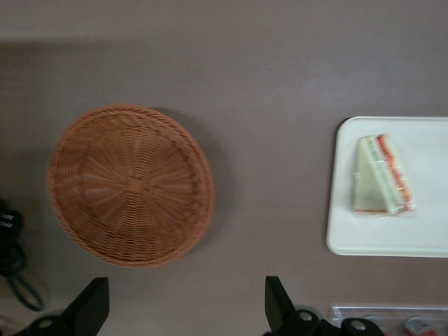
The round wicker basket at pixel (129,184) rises 5.7 cm from the table.
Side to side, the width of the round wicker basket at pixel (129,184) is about 28.9 cm.
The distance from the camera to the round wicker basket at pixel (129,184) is 50.4 cm.
